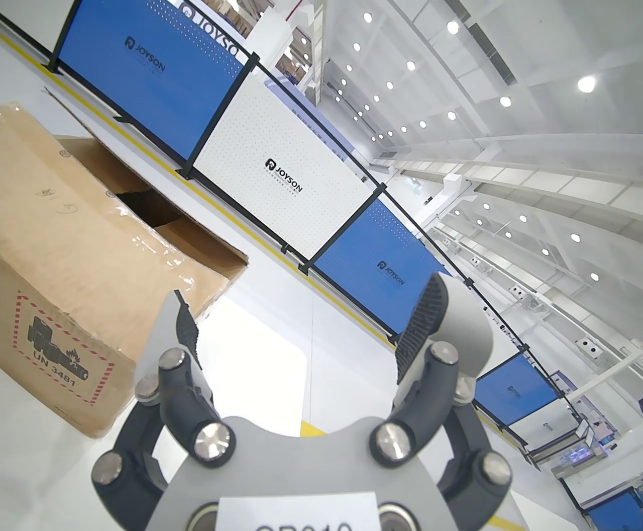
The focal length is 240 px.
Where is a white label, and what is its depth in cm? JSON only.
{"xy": [329, 511], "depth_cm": 4.6}
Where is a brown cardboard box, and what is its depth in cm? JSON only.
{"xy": [88, 275], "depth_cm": 20.5}
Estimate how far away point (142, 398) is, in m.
0.08
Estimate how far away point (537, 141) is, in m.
4.63
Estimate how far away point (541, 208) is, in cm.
474.4
